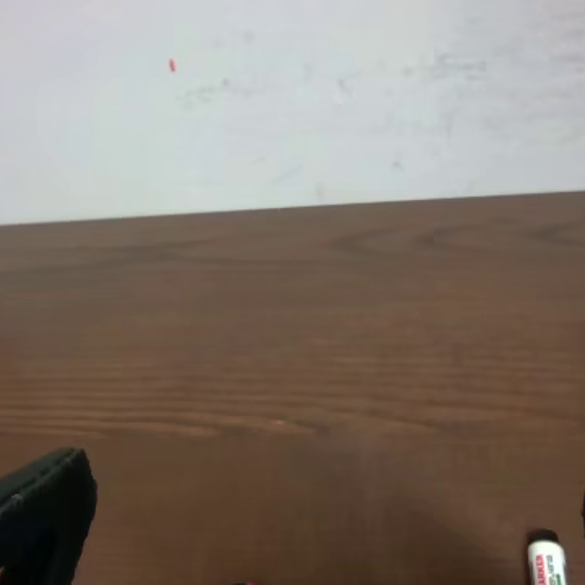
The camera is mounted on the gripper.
Find the gripper displacement, left-right and up-down in the camera view, that aligns it with the marker.
1) left 0.097 m; up 0.137 m
2) left 0.097 m; down 0.137 m
3) right 0.097 m; up 0.137 m
4) right 0.097 m; down 0.137 m
Answer:
4
Along the gripper's pointing direction, how far is the fingertip plane from the marker?
1) 0.093 m
2) 0.165 m
Answer:
1
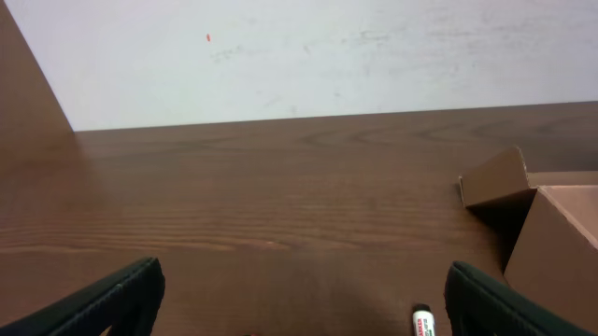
Find the gripper displacement, left-right and up-down in the camera view, that aligns it with the marker.
1) right 0.097 m; down 0.137 m
2) right 0.097 m; up 0.137 m
3) left 0.097 m; down 0.137 m
4) left 0.097 m; up 0.137 m
Answer:
1
Along the gripper's pointing direction, how far is the fingertip plane from the marker?
1) 0.033 m
2) 0.067 m
3) 0.094 m
4) 0.047 m
Answer:
3
